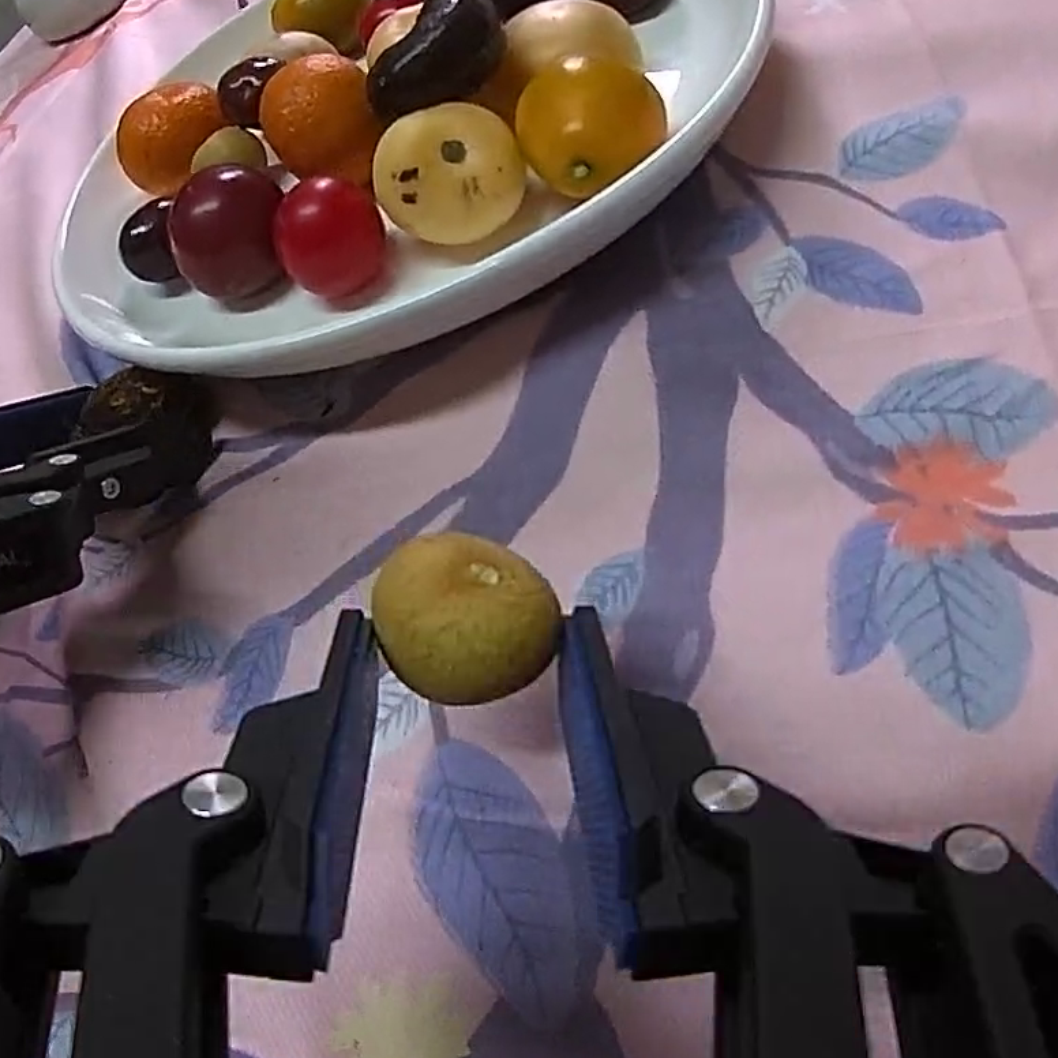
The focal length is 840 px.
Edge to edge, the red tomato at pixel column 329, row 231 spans 30mm.
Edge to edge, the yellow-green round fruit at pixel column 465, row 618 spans 27mm.
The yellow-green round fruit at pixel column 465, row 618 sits 110mm from the camera.
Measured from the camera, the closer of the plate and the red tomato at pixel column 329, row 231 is the plate.
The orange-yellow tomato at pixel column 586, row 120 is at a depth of 186mm.
